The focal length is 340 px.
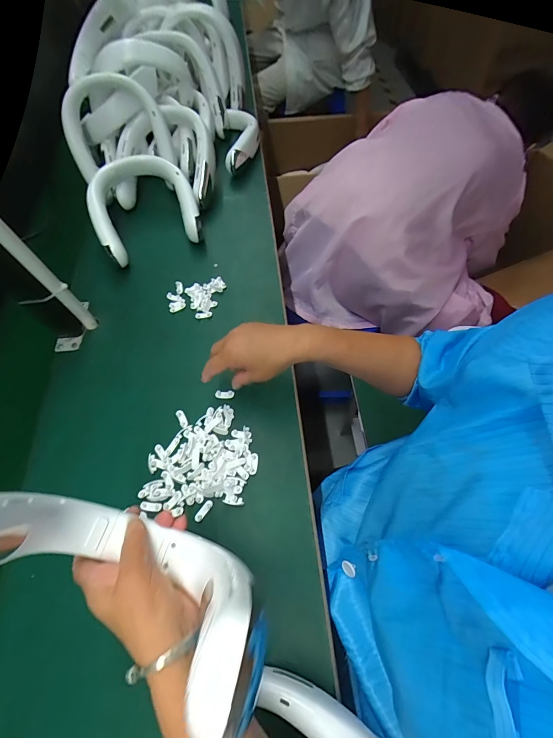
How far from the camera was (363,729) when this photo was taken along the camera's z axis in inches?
11.95

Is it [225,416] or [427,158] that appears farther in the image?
[427,158]

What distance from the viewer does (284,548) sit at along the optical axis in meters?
0.412

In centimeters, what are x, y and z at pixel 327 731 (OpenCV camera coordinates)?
(4.5, 31.9, 29.7)

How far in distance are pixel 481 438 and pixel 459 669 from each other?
147 millimetres

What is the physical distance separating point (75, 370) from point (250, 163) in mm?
575

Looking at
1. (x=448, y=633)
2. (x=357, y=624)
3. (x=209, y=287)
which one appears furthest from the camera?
(x=209, y=287)

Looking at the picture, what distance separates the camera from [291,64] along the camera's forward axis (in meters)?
1.336

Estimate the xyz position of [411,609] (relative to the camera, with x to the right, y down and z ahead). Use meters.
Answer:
(0.103, 0.183, 0.257)

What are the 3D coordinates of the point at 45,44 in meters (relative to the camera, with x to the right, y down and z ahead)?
(-0.599, -0.840, 0.872)

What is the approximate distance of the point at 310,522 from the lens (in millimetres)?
417

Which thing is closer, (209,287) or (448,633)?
(448,633)

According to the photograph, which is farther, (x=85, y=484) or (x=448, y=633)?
(x=85, y=484)

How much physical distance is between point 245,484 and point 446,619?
0.265 metres

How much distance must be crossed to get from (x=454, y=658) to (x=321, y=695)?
0.190m

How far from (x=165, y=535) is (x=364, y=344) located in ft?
0.963

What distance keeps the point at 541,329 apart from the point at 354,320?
68.1 cm

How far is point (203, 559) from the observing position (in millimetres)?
300

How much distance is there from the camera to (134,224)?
69.3 cm

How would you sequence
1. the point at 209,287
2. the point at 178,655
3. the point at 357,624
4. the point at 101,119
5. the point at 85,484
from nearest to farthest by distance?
the point at 178,655 < the point at 357,624 < the point at 85,484 < the point at 209,287 < the point at 101,119

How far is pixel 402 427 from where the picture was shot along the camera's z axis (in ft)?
2.670

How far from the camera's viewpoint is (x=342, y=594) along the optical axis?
0.406 m

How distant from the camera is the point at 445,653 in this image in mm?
220
